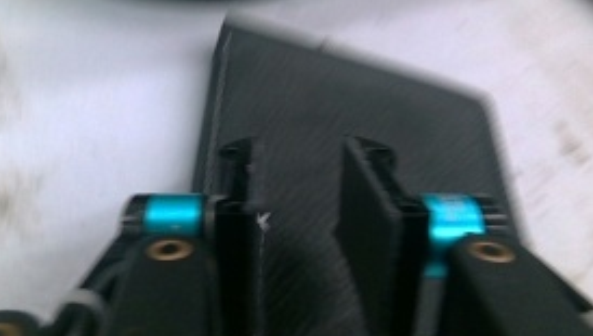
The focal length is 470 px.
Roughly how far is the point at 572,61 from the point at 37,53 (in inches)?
9.93

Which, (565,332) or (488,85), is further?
(488,85)

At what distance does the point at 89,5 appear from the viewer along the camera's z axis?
151mm

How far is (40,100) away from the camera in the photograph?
12.6 cm

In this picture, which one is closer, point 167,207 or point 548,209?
point 167,207

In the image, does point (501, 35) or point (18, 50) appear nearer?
point (18, 50)

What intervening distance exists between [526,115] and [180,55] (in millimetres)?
151

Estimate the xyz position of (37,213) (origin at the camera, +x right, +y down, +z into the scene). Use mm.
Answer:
(-63, 11, 110)

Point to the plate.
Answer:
(362, 98)

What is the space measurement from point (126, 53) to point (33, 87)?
3.1 cm

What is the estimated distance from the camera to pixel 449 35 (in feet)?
0.734

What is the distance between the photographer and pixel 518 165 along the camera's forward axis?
0.627 feet

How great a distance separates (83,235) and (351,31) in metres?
0.135

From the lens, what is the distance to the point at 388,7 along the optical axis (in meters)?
0.217

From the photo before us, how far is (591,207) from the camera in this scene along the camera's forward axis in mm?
195

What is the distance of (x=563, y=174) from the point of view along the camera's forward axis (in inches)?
7.85

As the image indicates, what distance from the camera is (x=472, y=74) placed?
21.4 centimetres

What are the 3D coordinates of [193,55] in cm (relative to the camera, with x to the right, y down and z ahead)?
(-3.5, -3.8, 15.7)
